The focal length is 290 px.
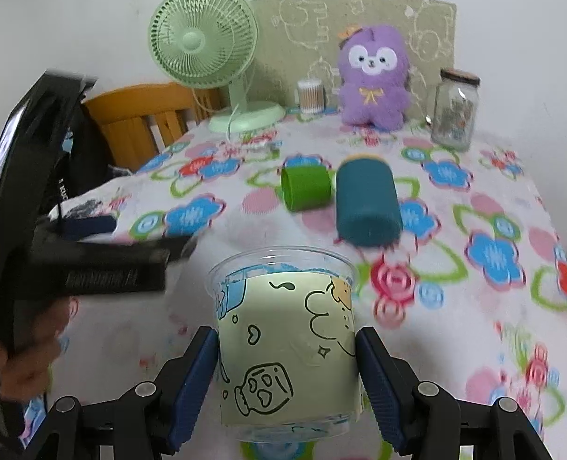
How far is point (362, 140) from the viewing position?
480mm

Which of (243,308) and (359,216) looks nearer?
(243,308)

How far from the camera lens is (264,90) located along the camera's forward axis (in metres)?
0.663

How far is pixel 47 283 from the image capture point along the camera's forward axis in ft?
0.308

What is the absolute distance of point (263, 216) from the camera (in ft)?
1.124

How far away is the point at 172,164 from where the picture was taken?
1.646 ft

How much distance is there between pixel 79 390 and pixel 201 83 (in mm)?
535

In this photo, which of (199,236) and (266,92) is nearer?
(199,236)

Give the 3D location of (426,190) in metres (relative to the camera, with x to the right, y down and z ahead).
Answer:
(0.192, -0.057, 0.352)

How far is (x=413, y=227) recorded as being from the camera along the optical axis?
301mm

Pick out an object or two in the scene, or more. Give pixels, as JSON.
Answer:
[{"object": "clear plastic cup", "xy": [288, 348]}]

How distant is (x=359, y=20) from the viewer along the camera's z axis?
0.469 metres

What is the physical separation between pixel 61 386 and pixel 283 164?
418 millimetres

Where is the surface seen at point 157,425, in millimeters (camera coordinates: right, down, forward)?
(-34, 51, 58)

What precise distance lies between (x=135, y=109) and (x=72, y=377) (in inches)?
33.21

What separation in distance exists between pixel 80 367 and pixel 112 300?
8.5 centimetres

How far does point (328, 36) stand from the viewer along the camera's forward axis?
51.8 cm
